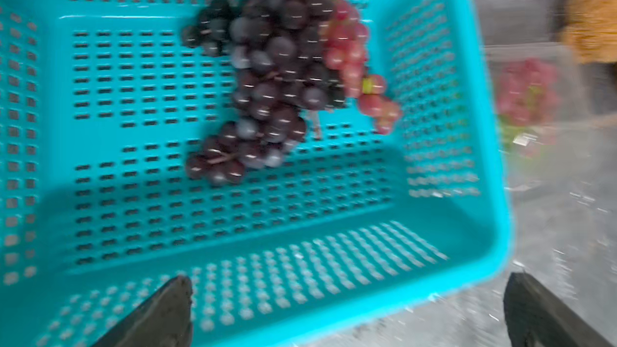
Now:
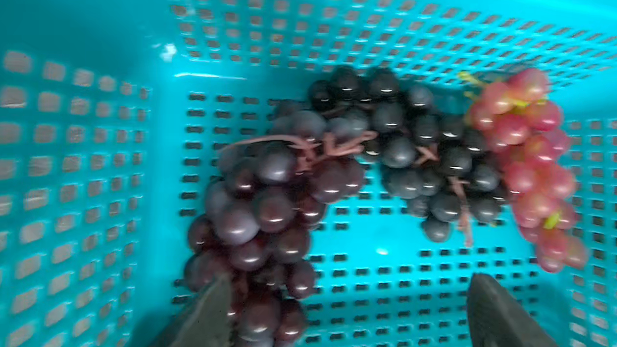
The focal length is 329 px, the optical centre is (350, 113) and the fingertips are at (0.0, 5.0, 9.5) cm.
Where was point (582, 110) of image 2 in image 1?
[389, 14]
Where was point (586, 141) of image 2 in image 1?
[397, 35]
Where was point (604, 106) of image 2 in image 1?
[397, 6]
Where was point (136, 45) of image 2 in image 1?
out of view
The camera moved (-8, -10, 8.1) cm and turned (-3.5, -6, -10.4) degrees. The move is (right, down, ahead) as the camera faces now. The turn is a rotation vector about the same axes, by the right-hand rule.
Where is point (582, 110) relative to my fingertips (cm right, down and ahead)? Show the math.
In image 1: (389, 14)
Lens distortion: small
Corrected for the turn = (389, 14) rotated by (3.5, 6, 10.4) degrees = (445, 2)
Disparity in x = 445 - 582 = -137 px
Pixels from centre = 445 - 350 = 95 px
Depth = (focal length × move right - pixels from centre × move ahead) / disparity = (329 × (-8) - 95 × 8.1) / (-137) = (-2632 - 769.5) / (-137) = -3401.5 / (-137) = 24.8 cm
Right of the camera = (x - centre x) × depth / focal length = (582 - 350) × 24.8 / 329 = 17.5 cm
Down from the camera = (y - centre y) × depth / focal length = (110 - 113) × 24.8 / 329 = -0.2 cm
From the fingertips = (right, down, depth) - fingertips = (17.5, -0.2, 24.8) - (0.0, 5.0, 9.5) = (17.5, -5.2, 15.3) cm
Between the fingers? no
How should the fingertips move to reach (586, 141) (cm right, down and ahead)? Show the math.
In image 1: (397, 35)
Lens distortion: small
Corrected for the turn = (397, 35) rotated by (3.5, 6, 10.4) degrees = (450, 25)
Disparity in x = 450 - 586 = -136 px
Pixels from centre = 450 - 350 = 100 px
Depth = (focal length × move right - pixels from centre × move ahead) / disparity = (329 × (-8) - 100 × 8.1) / (-136) = (-2632 - 810) / (-136) = -3442 / (-136) = 25.3 cm
Right of the camera ≈ 18.2 cm
Down from the camera ≈ 2.0 cm
From the fingertips = (right, down, depth) - fingertips = (18.2, 2.0, 25.3) - (0.0, 5.0, 9.5) = (18.2, -3.0, 15.8) cm
Between the fingers? no
